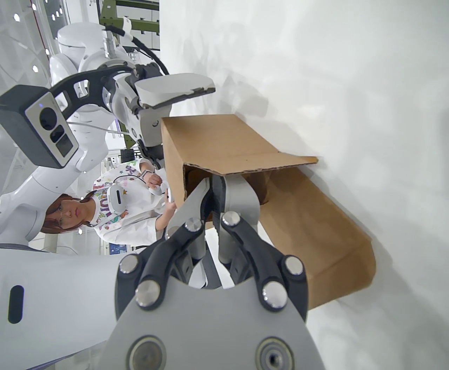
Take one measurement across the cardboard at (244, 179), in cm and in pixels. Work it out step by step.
Physical size ~ 18.6 cm
Edges: (165, 118), (372, 279)
Size in the image = sqrt((372 - 165)**2 + (279 - 118)**2) = 262 px
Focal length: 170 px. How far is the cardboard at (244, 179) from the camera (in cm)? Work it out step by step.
Depth = focal length * physical size / size in the image = 170 * 18.6 / 262 = 12.1 cm
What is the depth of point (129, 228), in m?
0.886
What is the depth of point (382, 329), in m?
0.078
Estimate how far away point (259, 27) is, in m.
0.125
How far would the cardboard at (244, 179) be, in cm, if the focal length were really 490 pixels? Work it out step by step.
Depth = focal length * physical size / size in the image = 490 * 18.6 / 262 = 34.8 cm
